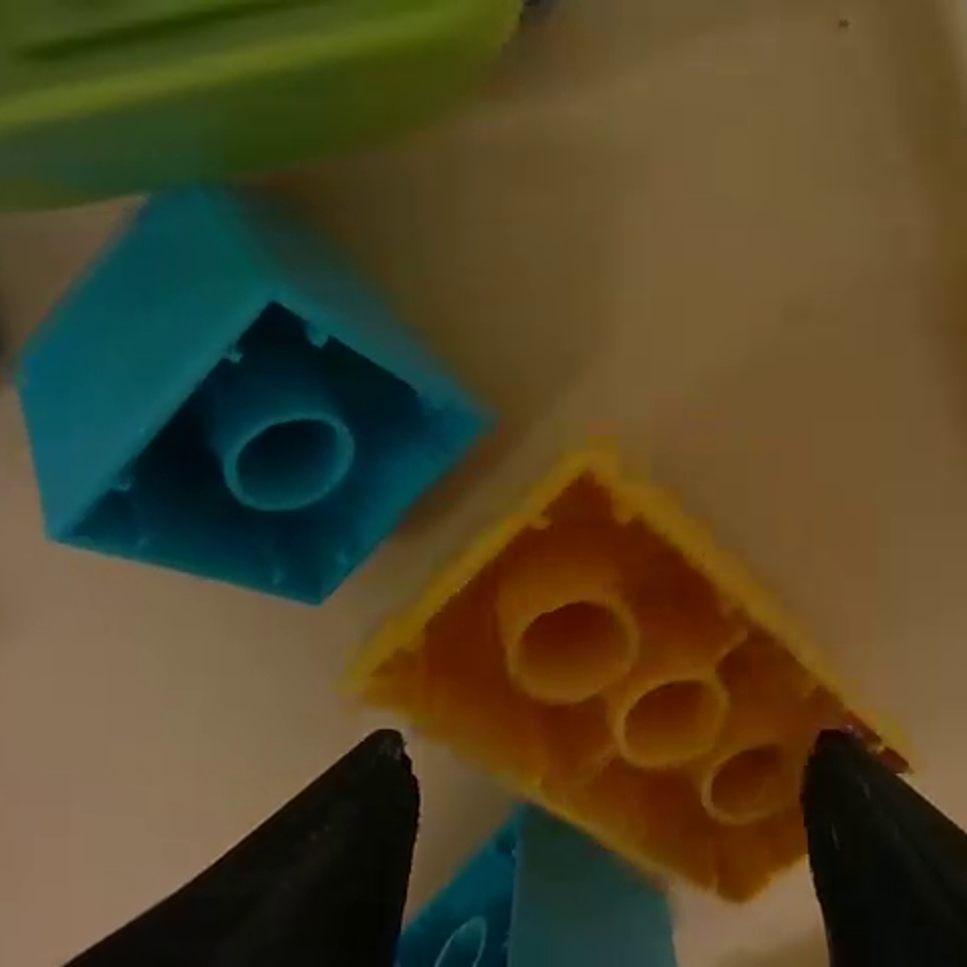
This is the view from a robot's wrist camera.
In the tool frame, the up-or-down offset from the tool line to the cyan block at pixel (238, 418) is 4.5 cm up.
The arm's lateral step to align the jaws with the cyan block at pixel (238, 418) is 3.7 cm left.
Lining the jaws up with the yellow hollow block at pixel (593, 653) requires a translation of 0.2 cm left and 1.6 cm up.
